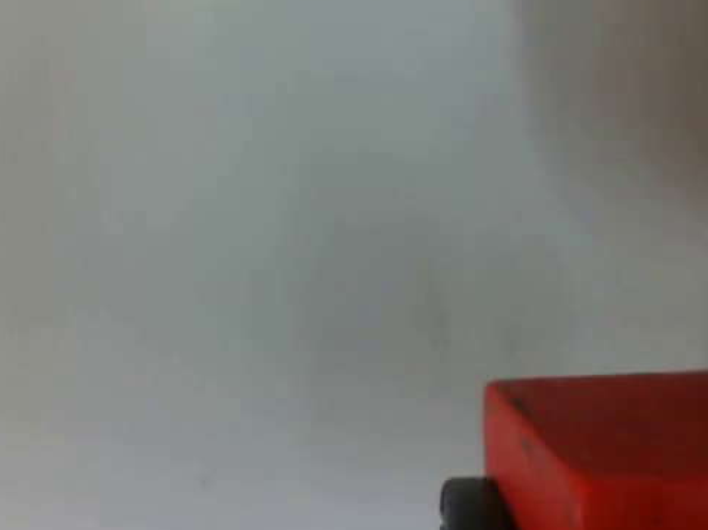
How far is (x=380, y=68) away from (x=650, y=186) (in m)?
0.07

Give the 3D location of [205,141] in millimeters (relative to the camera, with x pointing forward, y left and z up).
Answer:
(200, 33, 27)

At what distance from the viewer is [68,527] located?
0.611ft

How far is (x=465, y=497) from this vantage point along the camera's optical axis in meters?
0.11

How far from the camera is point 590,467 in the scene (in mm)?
84

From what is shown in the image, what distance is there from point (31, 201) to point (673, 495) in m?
0.15

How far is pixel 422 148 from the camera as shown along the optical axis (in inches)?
8.28

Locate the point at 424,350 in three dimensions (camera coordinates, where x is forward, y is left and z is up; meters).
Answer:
(0.206, -0.016, -0.020)

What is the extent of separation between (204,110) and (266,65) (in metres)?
0.02

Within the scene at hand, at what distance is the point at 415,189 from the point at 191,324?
6.0cm

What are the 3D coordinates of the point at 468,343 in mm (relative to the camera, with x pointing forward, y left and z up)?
(208, -27, -18)

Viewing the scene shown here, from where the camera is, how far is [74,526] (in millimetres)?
186

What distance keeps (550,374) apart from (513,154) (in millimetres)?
53

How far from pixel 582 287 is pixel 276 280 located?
74mm

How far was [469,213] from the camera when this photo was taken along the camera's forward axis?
21.1 cm

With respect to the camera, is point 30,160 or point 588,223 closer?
point 30,160

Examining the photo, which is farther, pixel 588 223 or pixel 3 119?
pixel 588 223

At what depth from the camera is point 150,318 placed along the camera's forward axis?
7.63 inches

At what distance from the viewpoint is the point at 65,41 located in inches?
7.69

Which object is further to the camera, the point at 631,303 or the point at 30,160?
the point at 631,303

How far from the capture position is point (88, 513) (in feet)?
0.61
